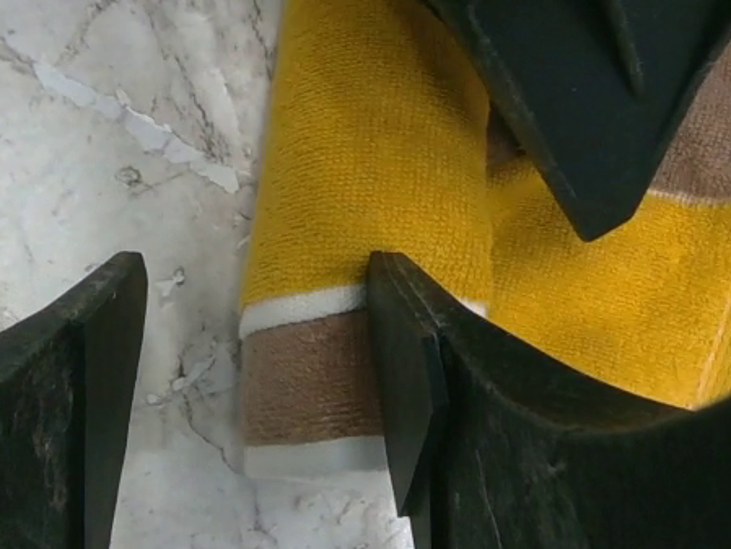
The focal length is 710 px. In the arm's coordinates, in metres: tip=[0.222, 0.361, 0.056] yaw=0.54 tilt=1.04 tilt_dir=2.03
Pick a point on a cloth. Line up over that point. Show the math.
Cloth: pixel (656, 305)
Spot straight below the gripper: (253, 268)
Error right in the image ~ 0.104 m
Error up in the image ~ -0.010 m
Image right, in the arm's axes = (cos(yaw), sin(yaw)) = (cos(0.54), sin(0.54)) = (0.858, 0.514)
Image up, in the arm's axes = (-sin(yaw), cos(yaw)) = (-0.514, 0.858)
Move = error right * image right + error up * image up = 0.104 * (0.858, 0.514) + (-0.010) * (-0.514, 0.858) = (0.094, 0.045) m
New position = tip + move = (0.222, 0.361) + (0.094, 0.045) = (0.316, 0.406) m
Distance to move = sqrt(0.094**2 + 0.045**2) = 0.104 m
Already lined up (within 0.02 m)? 0.104 >= 0.02, so no
